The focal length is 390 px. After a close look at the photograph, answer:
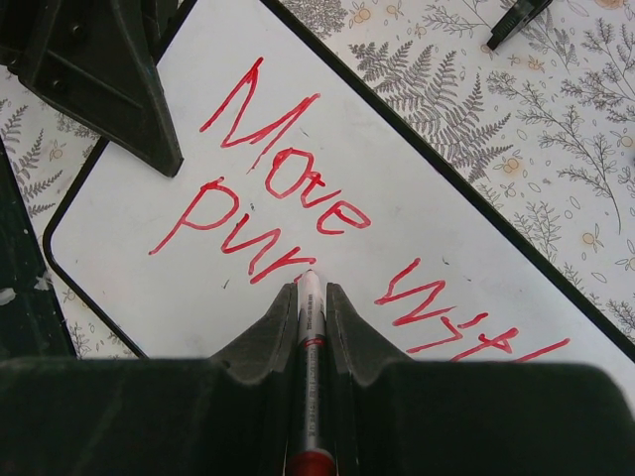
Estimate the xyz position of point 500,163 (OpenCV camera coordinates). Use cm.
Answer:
(14.4, -6.2, 30.4)

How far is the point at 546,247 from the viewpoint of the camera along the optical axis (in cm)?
28.8

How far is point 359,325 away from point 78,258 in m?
0.209

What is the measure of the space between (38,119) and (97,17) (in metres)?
0.189

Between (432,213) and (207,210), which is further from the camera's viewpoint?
(207,210)

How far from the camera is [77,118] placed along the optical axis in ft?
0.651

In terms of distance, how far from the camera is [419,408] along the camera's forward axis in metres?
0.035

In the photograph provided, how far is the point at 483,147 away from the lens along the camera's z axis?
30.8 centimetres

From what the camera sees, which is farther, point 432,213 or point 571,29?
point 571,29

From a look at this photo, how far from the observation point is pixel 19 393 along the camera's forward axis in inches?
1.38

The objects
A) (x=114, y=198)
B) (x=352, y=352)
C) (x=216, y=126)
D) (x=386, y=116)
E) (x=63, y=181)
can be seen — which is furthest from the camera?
(x=63, y=181)

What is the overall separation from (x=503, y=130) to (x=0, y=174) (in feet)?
1.351

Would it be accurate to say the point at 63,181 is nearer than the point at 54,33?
No

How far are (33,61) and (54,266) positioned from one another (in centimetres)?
12.2

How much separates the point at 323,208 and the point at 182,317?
0.108 m

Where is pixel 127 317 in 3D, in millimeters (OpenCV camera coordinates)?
(-117, 47, 239)

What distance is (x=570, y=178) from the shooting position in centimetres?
30.0

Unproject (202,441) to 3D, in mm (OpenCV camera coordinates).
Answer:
(-10, 18, 35)

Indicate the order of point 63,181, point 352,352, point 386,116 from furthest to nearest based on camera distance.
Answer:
point 63,181, point 386,116, point 352,352

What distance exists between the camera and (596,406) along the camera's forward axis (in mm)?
34

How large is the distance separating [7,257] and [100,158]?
0.155m

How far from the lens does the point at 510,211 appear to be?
0.295 metres

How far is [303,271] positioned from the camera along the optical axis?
0.204 meters
